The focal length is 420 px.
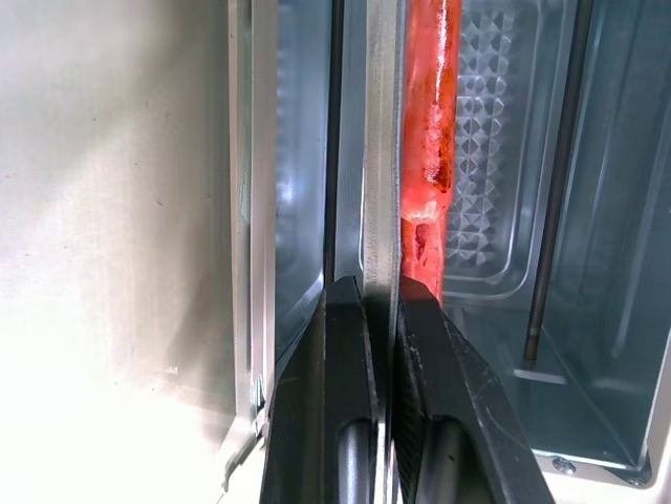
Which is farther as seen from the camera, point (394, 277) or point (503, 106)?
point (503, 106)

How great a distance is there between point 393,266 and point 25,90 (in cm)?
11.2

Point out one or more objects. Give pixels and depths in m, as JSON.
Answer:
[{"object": "sausage tray", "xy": [478, 226], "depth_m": 0.327}]

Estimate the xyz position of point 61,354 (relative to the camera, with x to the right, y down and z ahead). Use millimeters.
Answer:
(-84, 32, 128)

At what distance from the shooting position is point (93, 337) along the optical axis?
0.458ft

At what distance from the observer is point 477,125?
1.033 feet

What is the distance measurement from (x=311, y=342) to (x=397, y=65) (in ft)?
0.16

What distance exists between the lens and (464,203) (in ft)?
1.07

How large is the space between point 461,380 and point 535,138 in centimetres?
29.8

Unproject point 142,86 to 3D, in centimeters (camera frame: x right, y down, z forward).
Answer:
(-6.9, -6.0, 14.9)

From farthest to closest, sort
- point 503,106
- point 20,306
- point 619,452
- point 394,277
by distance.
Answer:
1. point 503,106
2. point 619,452
3. point 20,306
4. point 394,277

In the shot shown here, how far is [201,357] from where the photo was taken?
0.19m

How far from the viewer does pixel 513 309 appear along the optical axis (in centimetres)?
31.8

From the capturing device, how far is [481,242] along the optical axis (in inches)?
12.95

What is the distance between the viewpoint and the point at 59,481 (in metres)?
0.13

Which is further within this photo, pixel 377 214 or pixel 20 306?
pixel 20 306

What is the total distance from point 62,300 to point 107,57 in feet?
0.26

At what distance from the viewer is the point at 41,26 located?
0.369 ft
